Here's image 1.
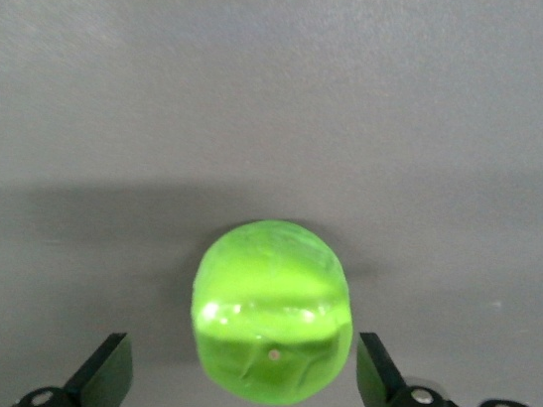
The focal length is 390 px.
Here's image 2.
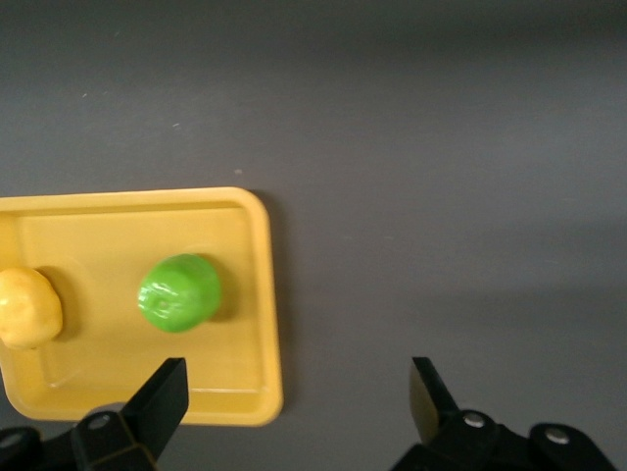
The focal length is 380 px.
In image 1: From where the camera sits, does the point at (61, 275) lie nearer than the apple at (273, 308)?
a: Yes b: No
b
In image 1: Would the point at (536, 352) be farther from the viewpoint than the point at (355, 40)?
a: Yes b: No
a
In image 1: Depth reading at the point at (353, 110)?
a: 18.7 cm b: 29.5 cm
a
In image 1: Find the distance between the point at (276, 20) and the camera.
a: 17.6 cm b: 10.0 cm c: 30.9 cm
a
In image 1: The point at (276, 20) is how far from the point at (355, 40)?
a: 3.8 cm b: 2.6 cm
a
